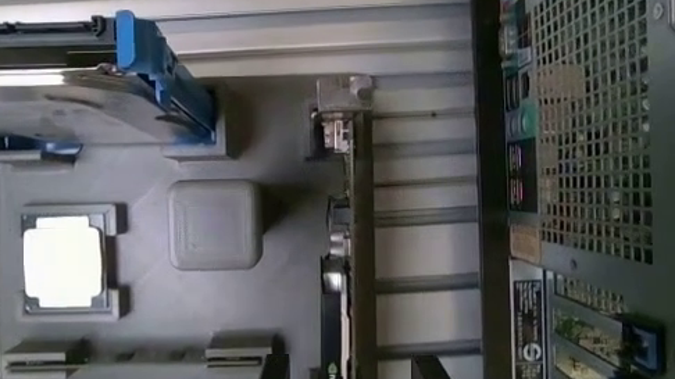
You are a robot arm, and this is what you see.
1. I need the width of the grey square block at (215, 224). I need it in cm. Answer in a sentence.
The real-world width of the grey square block at (215, 224) is close to 3.0 centimeters.
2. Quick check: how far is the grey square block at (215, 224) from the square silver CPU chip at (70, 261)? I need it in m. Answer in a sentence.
The vector from the grey square block at (215, 224) to the square silver CPU chip at (70, 261) has a length of 0.163 meters.
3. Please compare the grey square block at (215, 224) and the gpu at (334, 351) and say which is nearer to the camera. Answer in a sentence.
Of the grey square block at (215, 224) and the gpu at (334, 351), nearest the camera position is the grey square block.
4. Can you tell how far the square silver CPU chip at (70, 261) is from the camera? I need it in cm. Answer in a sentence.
The estimated depth of the square silver CPU chip at (70, 261) from the camera is 29.6 centimeters.
